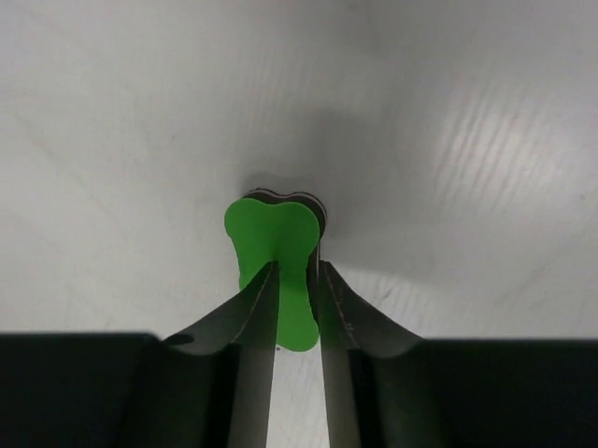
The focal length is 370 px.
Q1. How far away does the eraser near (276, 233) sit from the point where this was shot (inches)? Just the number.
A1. 6.3

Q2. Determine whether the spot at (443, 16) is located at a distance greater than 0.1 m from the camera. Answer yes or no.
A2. yes

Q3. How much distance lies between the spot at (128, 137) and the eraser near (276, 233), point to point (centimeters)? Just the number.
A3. 8.7

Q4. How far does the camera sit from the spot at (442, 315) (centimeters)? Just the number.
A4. 16.3

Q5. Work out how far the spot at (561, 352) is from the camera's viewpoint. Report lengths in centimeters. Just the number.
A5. 3.2

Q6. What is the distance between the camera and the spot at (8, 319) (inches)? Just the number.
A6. 9.9

